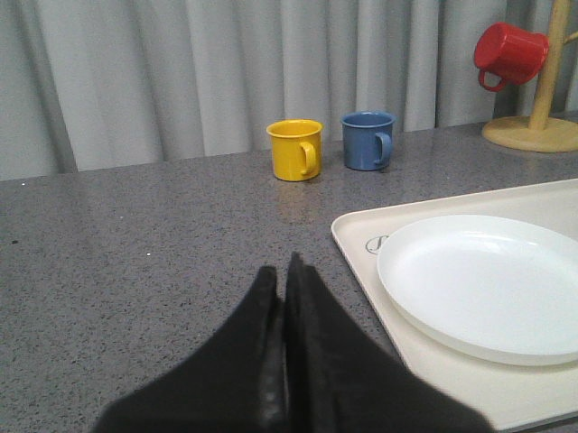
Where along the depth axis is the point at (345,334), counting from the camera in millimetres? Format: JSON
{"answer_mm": 83}

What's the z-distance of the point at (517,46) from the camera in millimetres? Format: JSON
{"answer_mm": 611}

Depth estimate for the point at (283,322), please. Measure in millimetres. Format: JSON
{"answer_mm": 108}

